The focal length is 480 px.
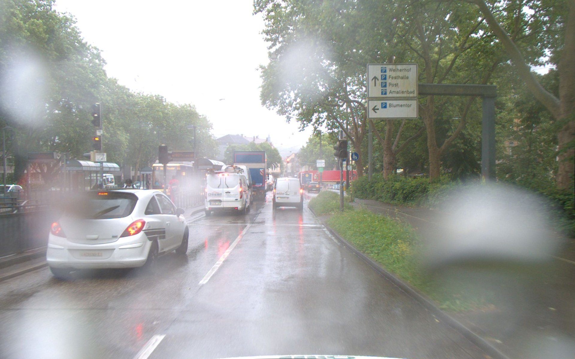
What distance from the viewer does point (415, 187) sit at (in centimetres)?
2505

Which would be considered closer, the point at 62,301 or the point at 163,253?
the point at 62,301

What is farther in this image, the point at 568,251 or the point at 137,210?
the point at 568,251

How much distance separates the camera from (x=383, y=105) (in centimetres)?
1746

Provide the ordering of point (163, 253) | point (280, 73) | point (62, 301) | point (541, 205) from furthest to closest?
point (280, 73)
point (541, 205)
point (163, 253)
point (62, 301)

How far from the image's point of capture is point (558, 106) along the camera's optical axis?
13.3 meters

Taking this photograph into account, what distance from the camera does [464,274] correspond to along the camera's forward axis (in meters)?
7.28

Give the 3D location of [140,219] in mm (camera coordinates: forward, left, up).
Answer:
(7853, 2457, -668)

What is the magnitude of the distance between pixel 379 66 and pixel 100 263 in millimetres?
12789

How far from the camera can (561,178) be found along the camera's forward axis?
12.8 m

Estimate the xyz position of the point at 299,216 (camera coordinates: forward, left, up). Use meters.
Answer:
(26.84, -0.42, -2.12)

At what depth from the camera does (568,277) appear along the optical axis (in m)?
7.40

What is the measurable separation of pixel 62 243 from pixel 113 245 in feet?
2.59

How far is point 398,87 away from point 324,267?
9.82 metres

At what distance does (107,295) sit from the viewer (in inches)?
295

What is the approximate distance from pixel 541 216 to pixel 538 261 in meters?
4.52

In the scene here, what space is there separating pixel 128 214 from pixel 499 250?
753 centimetres

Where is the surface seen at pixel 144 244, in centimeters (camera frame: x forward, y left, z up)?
(768, 235, -103)

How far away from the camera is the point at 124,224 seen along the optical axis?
25.1 ft

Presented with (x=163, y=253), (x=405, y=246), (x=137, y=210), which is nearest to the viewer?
(x=137, y=210)

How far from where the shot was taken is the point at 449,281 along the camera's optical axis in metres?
6.86

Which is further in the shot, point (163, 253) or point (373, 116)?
point (373, 116)

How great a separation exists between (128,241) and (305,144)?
35.5 feet
